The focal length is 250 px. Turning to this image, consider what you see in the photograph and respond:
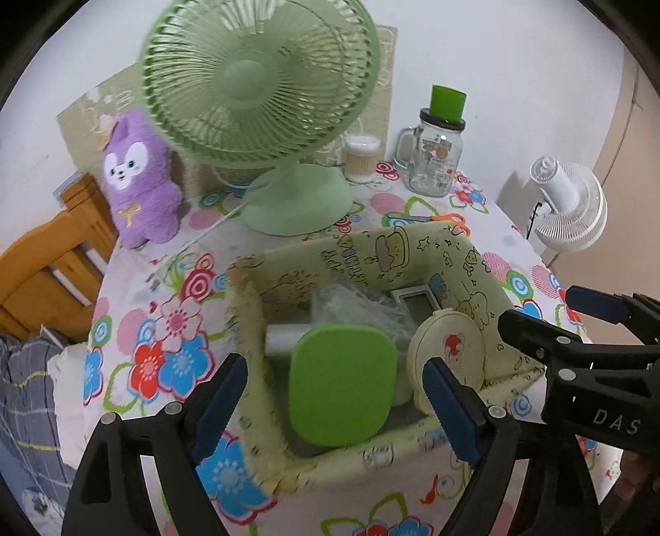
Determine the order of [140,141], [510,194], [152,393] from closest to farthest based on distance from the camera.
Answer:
1. [152,393]
2. [140,141]
3. [510,194]

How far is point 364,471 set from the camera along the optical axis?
98 mm

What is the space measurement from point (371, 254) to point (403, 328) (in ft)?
0.22

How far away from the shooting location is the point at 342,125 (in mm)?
207

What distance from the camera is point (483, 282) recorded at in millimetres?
178

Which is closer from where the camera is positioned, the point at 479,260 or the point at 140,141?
the point at 479,260

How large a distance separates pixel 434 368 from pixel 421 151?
0.35 metres

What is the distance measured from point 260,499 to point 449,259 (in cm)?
27.5

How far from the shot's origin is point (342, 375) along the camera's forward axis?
0.15m

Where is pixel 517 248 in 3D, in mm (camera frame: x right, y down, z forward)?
(298, -65, 326)

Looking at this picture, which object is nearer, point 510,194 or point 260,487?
point 260,487

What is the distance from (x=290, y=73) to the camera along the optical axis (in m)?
0.14

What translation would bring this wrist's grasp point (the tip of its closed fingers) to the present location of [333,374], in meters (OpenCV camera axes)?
(0.000, 0.020, 0.024)

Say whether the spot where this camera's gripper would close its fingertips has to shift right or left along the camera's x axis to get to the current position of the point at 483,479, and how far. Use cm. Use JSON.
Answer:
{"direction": "right", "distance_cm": 3.8}

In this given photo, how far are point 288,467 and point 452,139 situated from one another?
16.59 inches

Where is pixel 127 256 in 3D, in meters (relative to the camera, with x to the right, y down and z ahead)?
(-0.345, -0.054, 0.320)

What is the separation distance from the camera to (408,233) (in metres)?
0.20

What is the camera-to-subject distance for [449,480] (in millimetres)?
162

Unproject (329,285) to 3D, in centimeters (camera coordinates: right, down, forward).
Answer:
(-0.3, -0.2, 21.3)

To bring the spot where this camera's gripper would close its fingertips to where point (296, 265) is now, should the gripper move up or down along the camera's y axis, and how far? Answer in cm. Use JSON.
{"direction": "up", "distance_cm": 5.2}

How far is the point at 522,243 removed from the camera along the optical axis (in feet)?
1.09

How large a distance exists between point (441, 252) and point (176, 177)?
1.442 ft

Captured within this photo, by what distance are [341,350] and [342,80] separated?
208 millimetres

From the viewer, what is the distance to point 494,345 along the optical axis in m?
0.17

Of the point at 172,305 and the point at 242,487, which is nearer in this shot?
the point at 242,487

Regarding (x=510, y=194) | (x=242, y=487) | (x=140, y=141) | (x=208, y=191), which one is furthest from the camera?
(x=510, y=194)

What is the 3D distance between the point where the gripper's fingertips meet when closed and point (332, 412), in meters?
0.05
